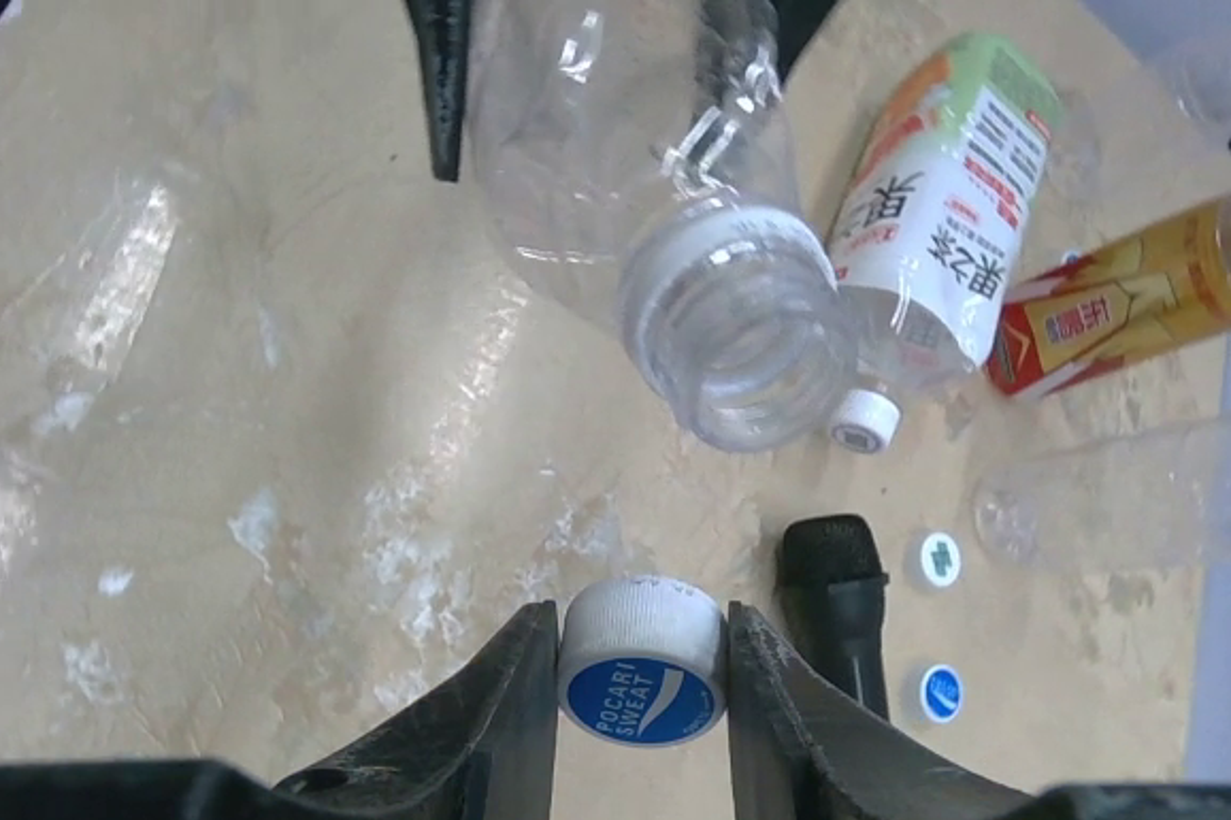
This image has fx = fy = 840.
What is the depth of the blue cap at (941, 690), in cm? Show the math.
Real size ~ 2.9 cm
Endpoints: (941, 665), (941, 723)
Apparent size = 723 - 665 = 58 px
Distance = focal length * real size / apparent size = 840 * 2.9 / 58 = 42.0 cm
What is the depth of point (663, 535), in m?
0.379
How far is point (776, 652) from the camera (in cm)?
11.7
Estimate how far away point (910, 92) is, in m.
0.422
